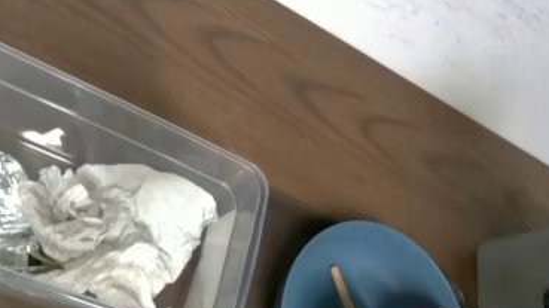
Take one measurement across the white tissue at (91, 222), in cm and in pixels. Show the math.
Physical size: about 13.1 cm
Edge pixels: (23, 199), (189, 255)
Size in pixels = sqrt((189 - 23)^2 + (255 - 199)^2) = 175 px
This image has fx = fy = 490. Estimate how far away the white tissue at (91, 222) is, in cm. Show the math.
Depth = focal length * physical size / size in pixels = 490 * 13.1 / 175 = 36.7 cm
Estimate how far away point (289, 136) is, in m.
0.501
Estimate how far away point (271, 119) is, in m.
0.497
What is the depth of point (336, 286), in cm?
45.4
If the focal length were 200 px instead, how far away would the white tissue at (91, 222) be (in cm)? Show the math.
Depth = focal length * physical size / size in pixels = 200 * 13.1 / 175 = 15.0 cm
